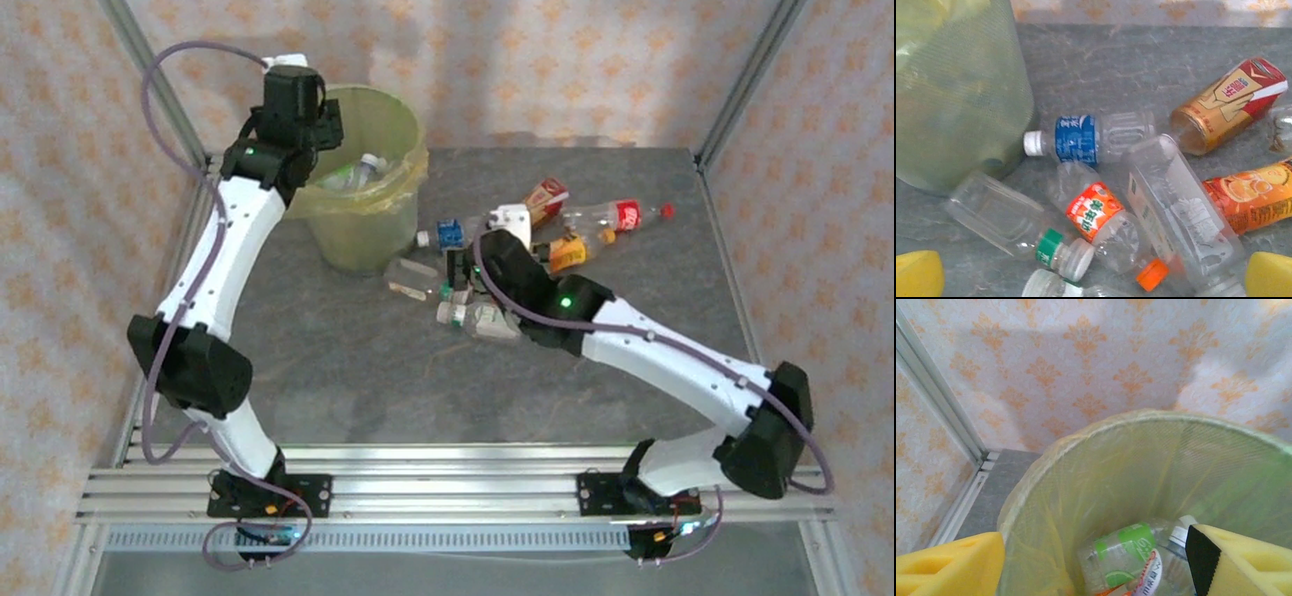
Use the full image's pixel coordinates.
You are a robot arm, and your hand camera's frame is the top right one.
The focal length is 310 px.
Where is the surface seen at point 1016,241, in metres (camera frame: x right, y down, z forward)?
(-0.077, 0.093, 0.305)

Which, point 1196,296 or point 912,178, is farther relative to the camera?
point 912,178

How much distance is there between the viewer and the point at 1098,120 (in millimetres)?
367

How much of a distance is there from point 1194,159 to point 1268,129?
0.312 feet

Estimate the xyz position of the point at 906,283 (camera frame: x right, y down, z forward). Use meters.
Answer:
(-0.047, 0.034, 0.077)

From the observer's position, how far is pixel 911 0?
17.7 centimetres

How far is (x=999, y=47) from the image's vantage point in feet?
0.945

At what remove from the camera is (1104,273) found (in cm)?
32.8

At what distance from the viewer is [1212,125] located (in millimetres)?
350

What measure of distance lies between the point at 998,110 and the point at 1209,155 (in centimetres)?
26.4

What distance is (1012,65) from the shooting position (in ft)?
1.055

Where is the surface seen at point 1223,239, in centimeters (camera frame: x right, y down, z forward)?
(10.7, 7.5, 25.2)

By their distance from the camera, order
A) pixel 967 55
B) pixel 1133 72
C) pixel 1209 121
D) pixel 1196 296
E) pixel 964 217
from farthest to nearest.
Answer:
pixel 1133 72
pixel 1209 121
pixel 964 217
pixel 1196 296
pixel 967 55

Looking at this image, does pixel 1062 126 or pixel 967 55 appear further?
pixel 1062 126

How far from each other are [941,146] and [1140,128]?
0.693 ft

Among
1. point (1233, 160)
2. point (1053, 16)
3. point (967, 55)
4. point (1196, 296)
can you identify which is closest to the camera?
point (967, 55)

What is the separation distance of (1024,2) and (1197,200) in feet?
1.523

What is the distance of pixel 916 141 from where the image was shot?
284mm

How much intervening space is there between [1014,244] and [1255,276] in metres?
0.257

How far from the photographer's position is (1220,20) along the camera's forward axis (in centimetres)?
52.2

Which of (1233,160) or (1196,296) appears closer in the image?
(1196,296)

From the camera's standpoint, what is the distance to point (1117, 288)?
1.042 feet

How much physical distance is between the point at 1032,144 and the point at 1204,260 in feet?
0.753
